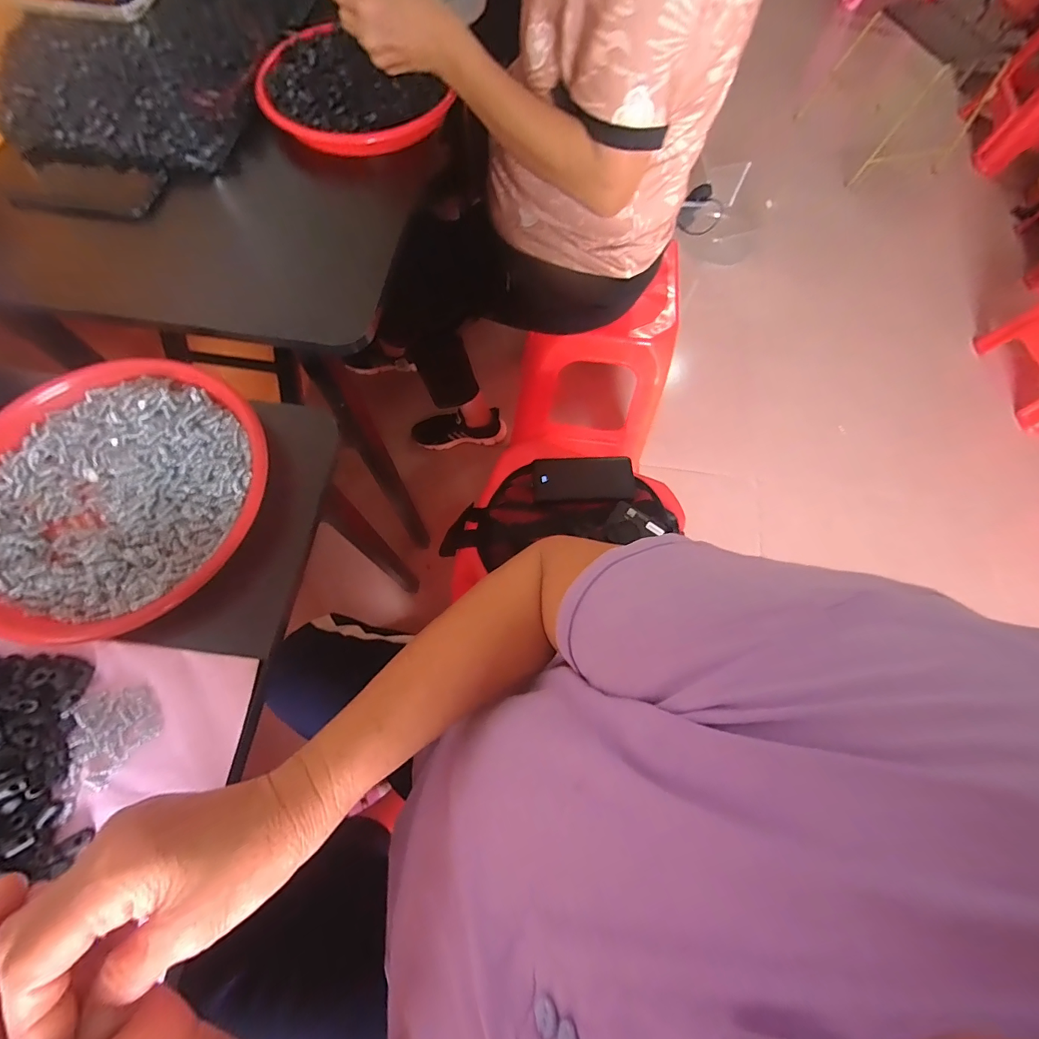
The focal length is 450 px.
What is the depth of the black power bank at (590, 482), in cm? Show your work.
Edge pixels: (532, 482), (635, 478)
Real size ≈ 15.9 cm
Apparent size = sqrt((635 - 532)^2 + (482 - 478)^2) = 103 px
Distance from the camera = focal length * real size / apparent size = 450 * 15.9 / 103 = 69.5 cm
